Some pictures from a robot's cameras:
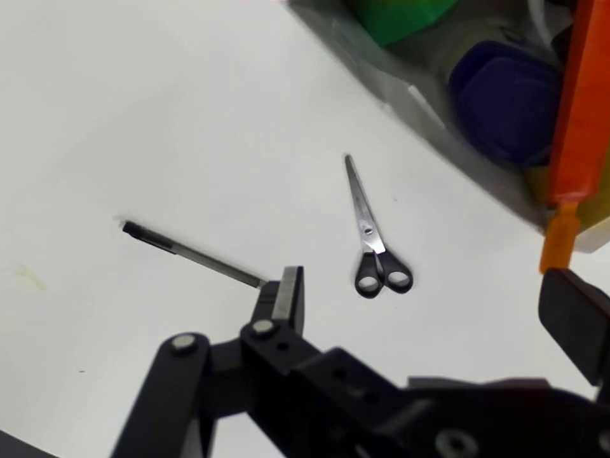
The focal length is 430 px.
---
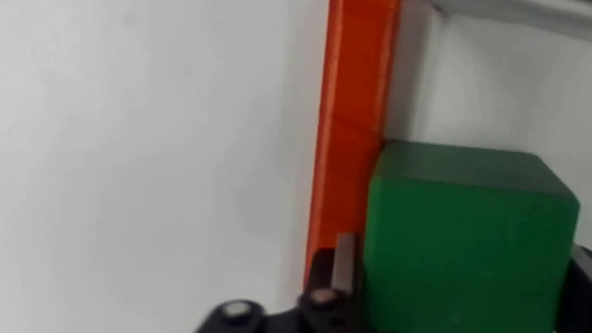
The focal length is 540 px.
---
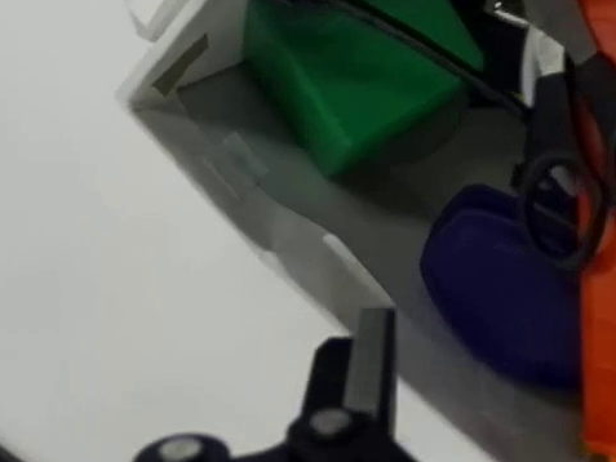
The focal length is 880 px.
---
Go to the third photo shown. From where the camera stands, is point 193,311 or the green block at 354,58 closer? green block at 354,58
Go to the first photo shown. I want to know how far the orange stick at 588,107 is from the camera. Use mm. 168
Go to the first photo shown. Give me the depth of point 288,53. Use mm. 259
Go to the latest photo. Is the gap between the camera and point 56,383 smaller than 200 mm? No.
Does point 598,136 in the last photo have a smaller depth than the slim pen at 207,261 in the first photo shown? Yes.
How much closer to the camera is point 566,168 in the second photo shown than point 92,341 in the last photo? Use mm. 239
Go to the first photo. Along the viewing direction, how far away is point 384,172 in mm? 307
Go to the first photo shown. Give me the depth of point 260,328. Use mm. 112
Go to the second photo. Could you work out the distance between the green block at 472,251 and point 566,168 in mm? 56
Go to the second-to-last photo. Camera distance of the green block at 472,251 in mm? 134
